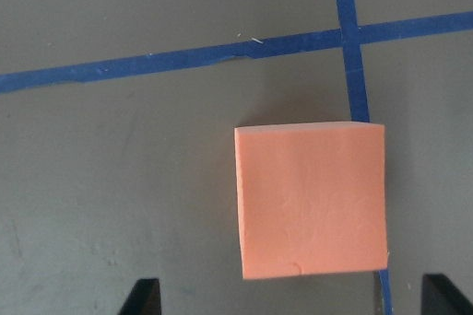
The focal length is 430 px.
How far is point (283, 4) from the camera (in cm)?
22.7
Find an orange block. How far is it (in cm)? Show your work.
Position in the image: (311, 177)
Opposite edges: (238, 203), (384, 195)
Size in the image = √((384 - 238)² + (203 - 195)²) = 146 px
Actual size ≈ 5.9 cm
Depth = focal length · actual size / size in the image = 430 · 5.9 / 146 = 17.4 cm
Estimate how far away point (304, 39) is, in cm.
22.8
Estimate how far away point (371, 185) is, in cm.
17.3
